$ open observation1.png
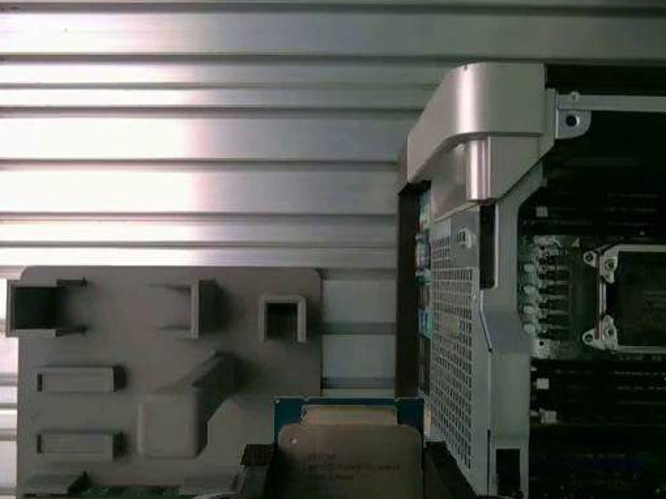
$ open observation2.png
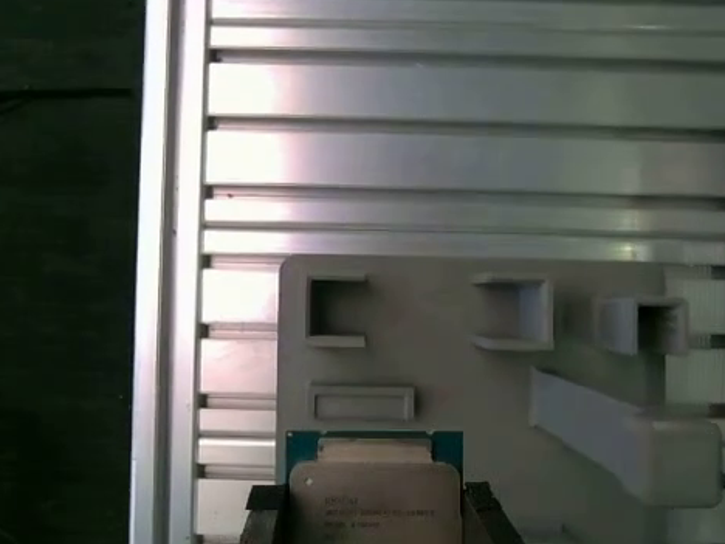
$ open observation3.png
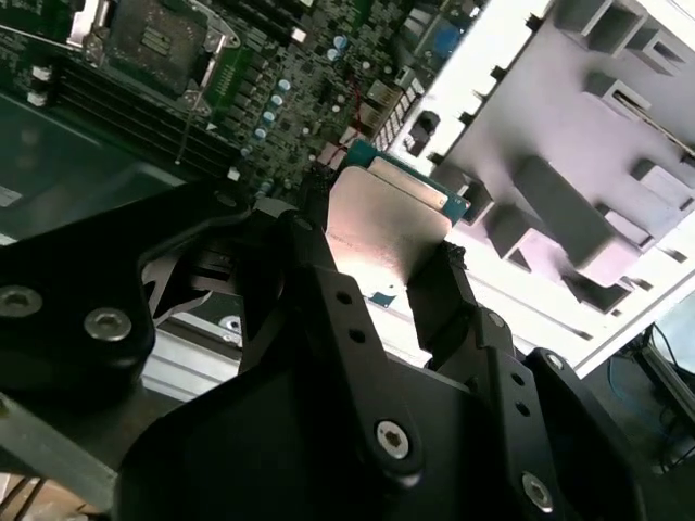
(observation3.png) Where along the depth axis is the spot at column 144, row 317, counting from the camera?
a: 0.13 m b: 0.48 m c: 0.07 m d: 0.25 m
c
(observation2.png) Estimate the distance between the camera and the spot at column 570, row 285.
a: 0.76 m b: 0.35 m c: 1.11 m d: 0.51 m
b
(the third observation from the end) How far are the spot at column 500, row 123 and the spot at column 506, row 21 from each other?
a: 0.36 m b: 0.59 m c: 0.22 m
c
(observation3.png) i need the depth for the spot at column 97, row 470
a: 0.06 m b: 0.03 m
a
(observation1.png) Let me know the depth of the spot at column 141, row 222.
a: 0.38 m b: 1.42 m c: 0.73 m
a
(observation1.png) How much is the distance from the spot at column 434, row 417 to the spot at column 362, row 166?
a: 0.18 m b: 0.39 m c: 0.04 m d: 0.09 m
a
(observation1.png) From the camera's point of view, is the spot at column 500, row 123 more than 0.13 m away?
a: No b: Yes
b
